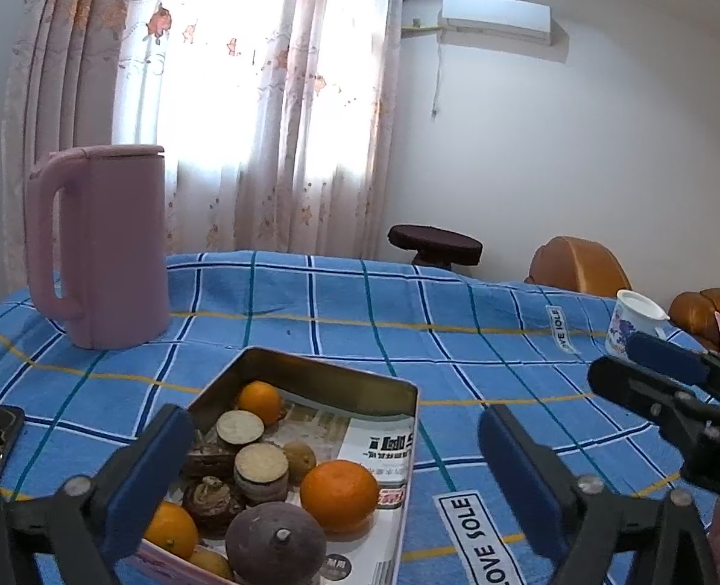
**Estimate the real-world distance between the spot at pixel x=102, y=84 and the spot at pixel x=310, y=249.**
~133.1cm

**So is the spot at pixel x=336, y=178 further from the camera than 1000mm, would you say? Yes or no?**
yes

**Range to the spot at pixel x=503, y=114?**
~227.9cm

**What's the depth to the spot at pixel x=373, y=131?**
~227.8cm

